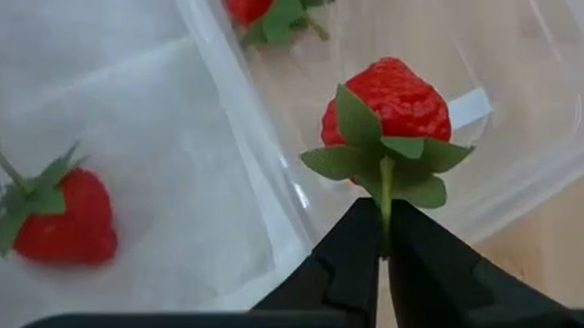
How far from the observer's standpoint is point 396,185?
4.30 inches

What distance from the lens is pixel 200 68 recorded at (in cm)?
18.5

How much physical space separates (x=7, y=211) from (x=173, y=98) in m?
0.07

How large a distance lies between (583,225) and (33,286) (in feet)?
0.73

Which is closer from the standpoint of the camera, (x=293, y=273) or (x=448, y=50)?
(x=293, y=273)

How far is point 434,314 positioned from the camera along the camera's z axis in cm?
6.5

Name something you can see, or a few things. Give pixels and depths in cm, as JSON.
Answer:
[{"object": "red strawberry", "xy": [390, 108], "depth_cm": 10.6}]

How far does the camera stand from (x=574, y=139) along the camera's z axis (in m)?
0.20

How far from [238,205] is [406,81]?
9.5 centimetres

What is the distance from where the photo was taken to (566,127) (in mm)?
196

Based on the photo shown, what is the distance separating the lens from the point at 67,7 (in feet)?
0.60

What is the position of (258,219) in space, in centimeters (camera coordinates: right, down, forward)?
(-1.3, 2.2, 18.2)

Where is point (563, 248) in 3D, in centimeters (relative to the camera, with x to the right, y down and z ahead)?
(12.0, 3.7, 19.2)

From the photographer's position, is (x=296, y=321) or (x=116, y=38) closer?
(x=296, y=321)

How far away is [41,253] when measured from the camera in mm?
157

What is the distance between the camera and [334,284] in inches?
2.59

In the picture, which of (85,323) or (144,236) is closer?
(85,323)

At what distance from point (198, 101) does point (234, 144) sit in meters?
0.02
